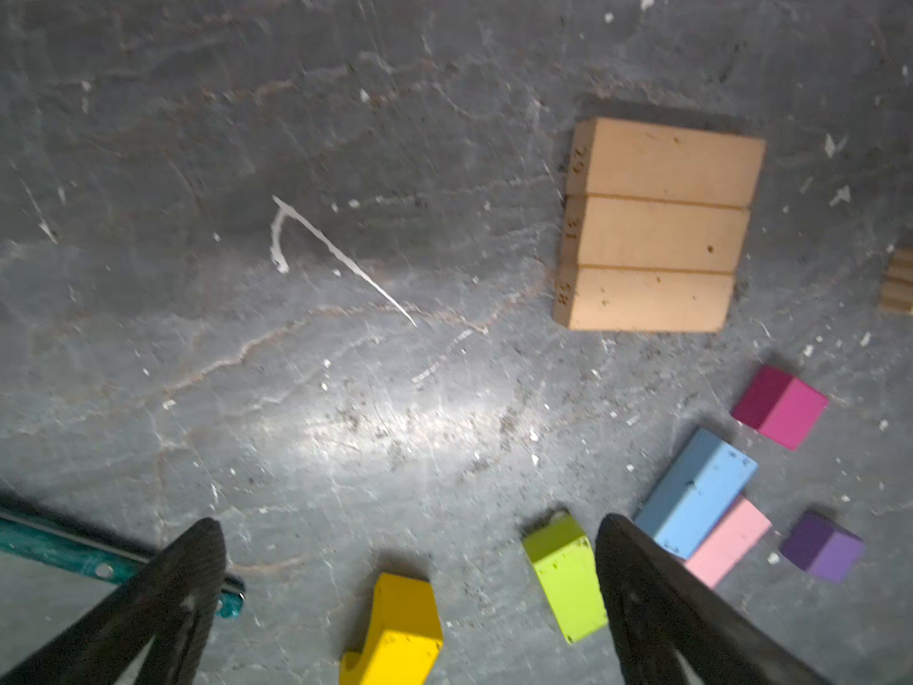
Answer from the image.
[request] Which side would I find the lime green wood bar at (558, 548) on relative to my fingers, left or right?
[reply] right
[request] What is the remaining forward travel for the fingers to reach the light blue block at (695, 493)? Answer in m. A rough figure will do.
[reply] approx. 0.07 m
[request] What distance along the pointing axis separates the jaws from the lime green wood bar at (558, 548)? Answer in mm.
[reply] approx. 60 mm
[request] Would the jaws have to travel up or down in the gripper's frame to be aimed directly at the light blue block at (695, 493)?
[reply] down
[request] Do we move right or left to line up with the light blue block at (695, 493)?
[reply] right
